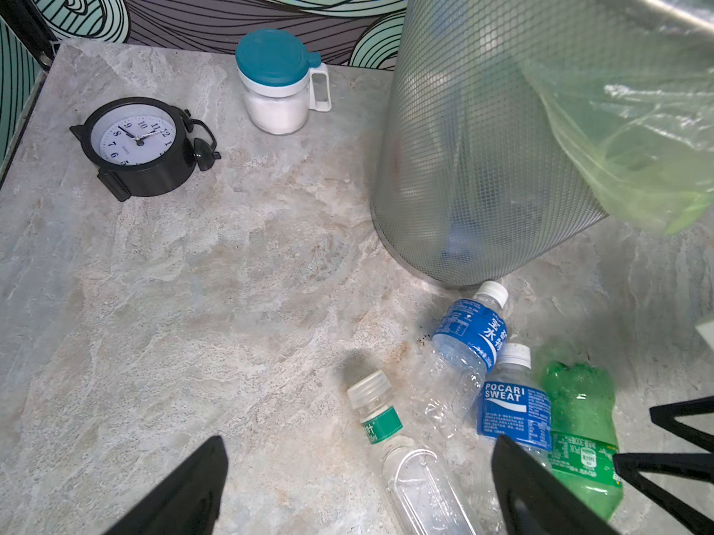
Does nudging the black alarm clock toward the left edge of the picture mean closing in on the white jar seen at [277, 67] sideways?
no
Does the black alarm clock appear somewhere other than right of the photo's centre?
yes
